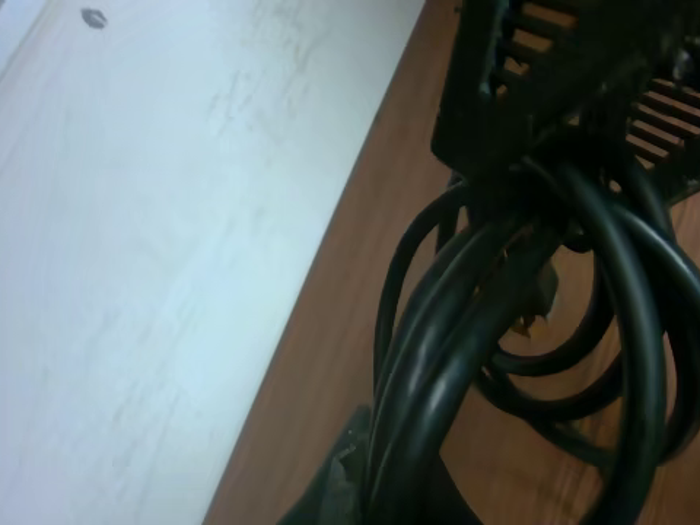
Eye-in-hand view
From the lens, the spot at pixel (146, 134) is about 49.8 centimeters away.
By my estimate, the spot at pixel (175, 476) is 55.0 centimeters from the camera.
The segment joining the spot at pixel (129, 79) and the spot at pixel (499, 105) has a length of 49.3 centimeters.
The depth of the spot at pixel (499, 105) is 8.1 centimeters.
